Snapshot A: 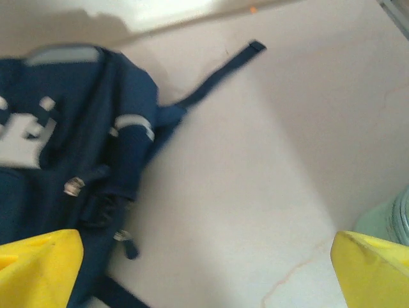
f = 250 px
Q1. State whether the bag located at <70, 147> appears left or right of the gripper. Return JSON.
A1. {"value": "left"}

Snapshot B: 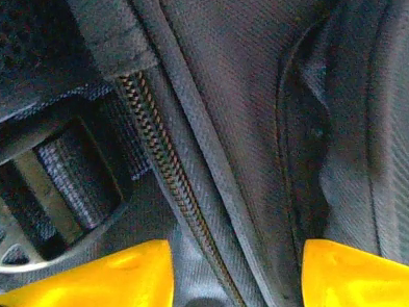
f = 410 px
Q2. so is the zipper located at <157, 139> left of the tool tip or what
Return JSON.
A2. {"value": true}

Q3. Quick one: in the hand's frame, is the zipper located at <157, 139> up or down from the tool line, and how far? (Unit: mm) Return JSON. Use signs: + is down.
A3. {"down_mm": -27}

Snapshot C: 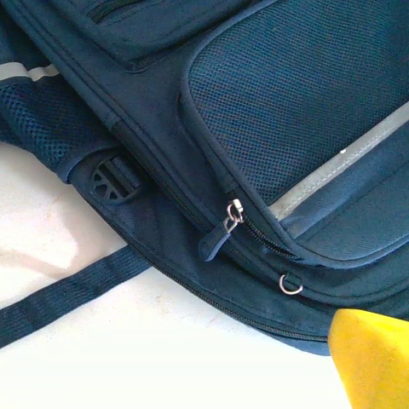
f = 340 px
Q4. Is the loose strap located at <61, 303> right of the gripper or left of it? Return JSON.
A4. {"value": "left"}

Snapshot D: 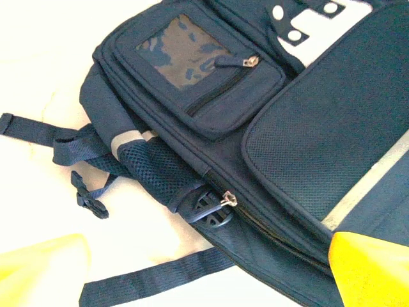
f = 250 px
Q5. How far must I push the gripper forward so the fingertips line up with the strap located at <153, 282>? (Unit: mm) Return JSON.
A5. {"value_mm": 90}

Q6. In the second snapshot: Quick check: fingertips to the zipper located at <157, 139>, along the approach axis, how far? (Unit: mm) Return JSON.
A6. {"value_mm": 9}

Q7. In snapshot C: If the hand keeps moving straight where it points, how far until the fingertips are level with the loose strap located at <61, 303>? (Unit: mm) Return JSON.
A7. {"value_mm": 117}

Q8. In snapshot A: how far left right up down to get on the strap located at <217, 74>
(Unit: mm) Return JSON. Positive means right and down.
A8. {"right_mm": 17, "down_mm": -9}

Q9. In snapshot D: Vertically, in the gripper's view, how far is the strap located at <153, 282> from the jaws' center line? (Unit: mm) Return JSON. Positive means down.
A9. {"down_mm": 139}

